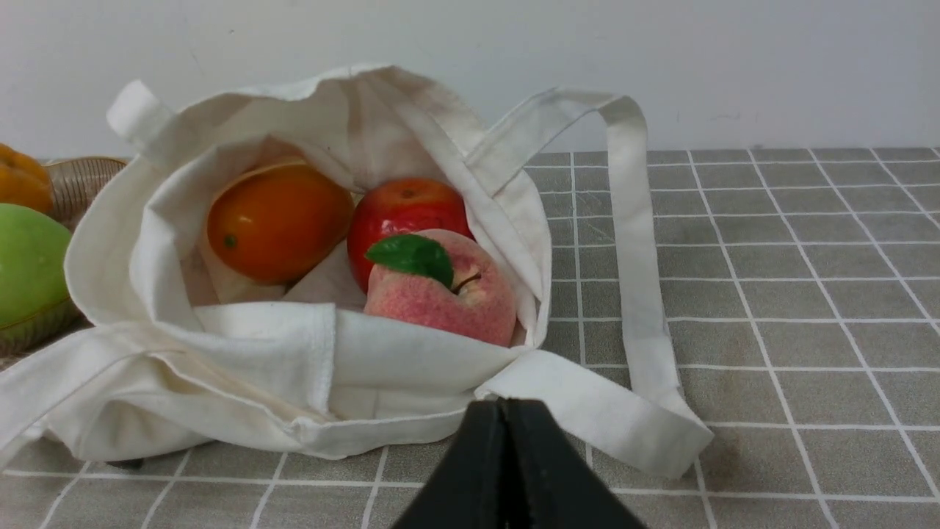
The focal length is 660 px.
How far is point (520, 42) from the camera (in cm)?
48.9
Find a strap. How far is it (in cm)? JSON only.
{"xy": [587, 411], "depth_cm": 23.8}
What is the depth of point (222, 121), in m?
0.297
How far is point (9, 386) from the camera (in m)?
0.241
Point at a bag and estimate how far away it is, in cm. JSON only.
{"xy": [294, 360], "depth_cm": 24.7}
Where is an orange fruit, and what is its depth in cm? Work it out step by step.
Location: (278, 221)
Opposite edges: (230, 267), (325, 175)
Size in pixels = √((325 - 230)² + (267 - 175)²) = 132 px
True size ≈ 6.6 cm
Depth = focal length × true size / size in pixels = 660 × 6.6 / 132 = 33.0 cm
